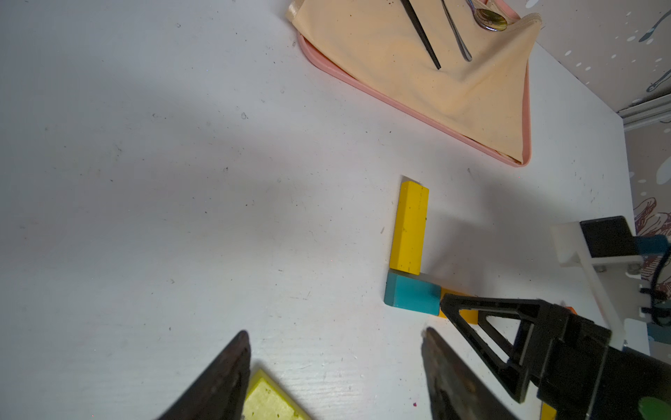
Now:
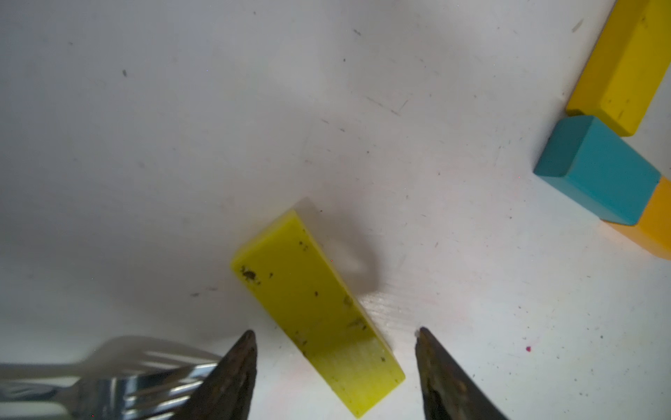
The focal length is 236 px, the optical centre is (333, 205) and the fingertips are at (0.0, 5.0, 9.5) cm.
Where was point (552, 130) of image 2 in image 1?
[386, 278]
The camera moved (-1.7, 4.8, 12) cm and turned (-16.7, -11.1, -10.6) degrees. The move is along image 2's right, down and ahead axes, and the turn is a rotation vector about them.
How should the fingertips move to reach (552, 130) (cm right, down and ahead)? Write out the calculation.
Match in image 1: (386, 278)
Lens distortion: small
Without the rotation = (386, 278) rotated by (16.7, 11.1, 10.6) degrees = (424, 222)
Disparity in x = 424 - 552 = -128 px
Pixels from centre = 424 - 333 = 91 px
Depth = (focal length * move right - pixels from centre * move ahead) / disparity = (236 * (-1.7) - 91 * 12) / (-128) = (-401.2 - 1092) / (-128) = -1493.2 / (-128) = 11.7 cm
Right of the camera ~ 10.9 cm
Down from the camera ~ -3.5 cm
Offset = (right, down, depth) - fingertips = (10.9, -3.5, 11.7) - (0.0, 5.0, 9.5) = (10.9, -8.5, 2.2) cm
Would the fingertips close on that exact spot? no
